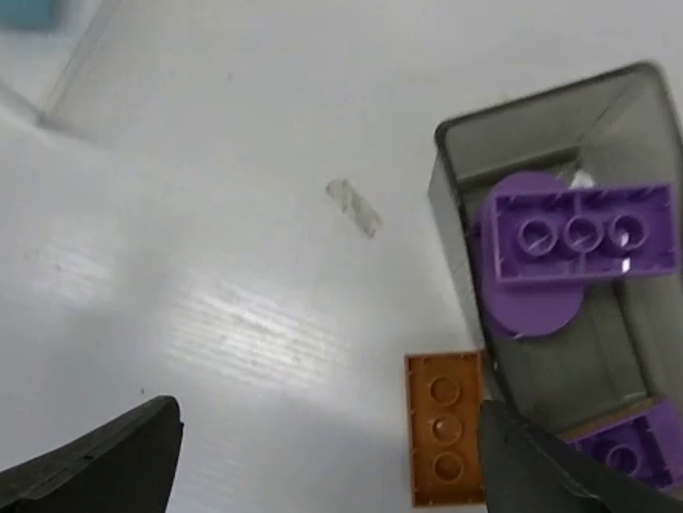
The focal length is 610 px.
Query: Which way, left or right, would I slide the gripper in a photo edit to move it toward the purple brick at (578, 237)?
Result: right
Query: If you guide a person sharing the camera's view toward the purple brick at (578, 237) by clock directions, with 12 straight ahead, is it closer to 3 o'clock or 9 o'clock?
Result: 3 o'clock
